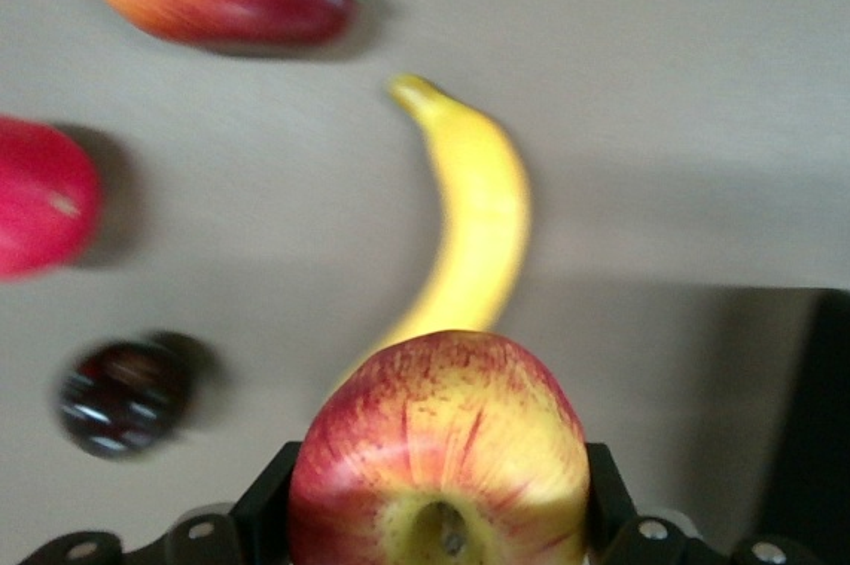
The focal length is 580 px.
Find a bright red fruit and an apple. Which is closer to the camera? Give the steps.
Bright red fruit: pixel (48, 174), depth ~ 24.9 cm
Apple: pixel (438, 497), depth ~ 12.1 cm
Depths: 12.1 < 24.9
Answer: apple
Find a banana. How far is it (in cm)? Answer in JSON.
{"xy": [474, 159], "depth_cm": 26.4}
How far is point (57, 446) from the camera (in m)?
0.329
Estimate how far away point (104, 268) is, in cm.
30.8
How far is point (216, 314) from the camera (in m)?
0.314
